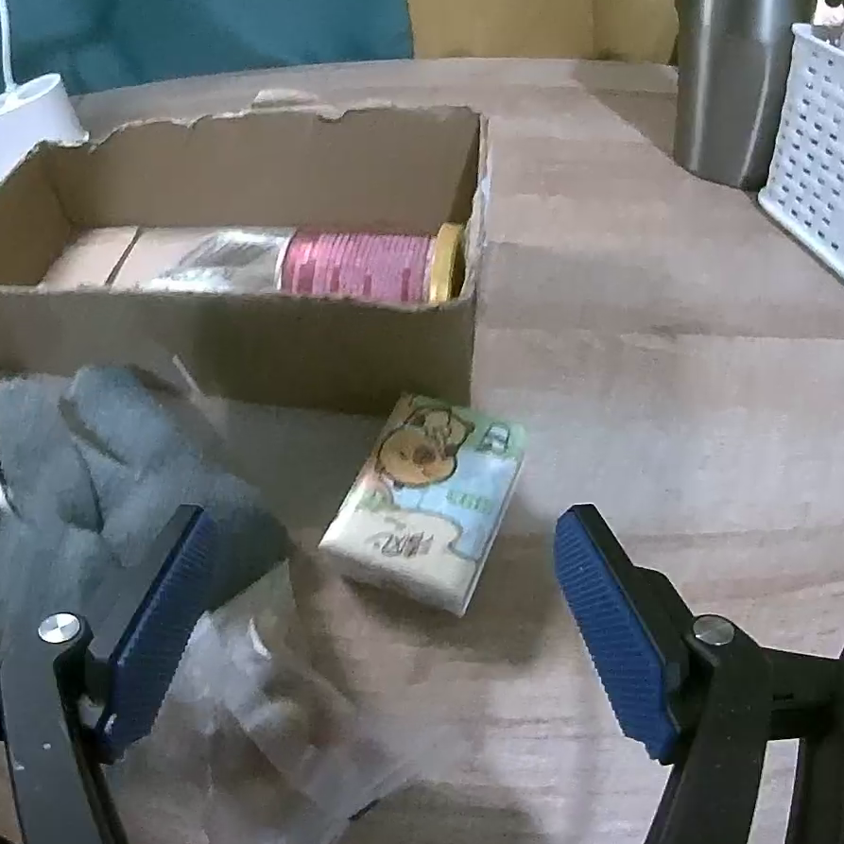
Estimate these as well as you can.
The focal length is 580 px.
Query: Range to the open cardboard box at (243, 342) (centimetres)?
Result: Somewhere near 20.0 centimetres.
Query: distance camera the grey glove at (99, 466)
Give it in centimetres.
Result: Maybe 17.9 centimetres.
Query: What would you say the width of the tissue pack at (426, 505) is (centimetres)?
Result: I'd estimate 4.7 centimetres.
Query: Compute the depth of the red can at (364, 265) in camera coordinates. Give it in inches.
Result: Around 7.7 inches.
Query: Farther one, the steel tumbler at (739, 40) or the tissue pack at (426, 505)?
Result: the steel tumbler
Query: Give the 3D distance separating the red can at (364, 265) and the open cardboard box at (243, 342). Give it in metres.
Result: It comes to 0.050 metres.
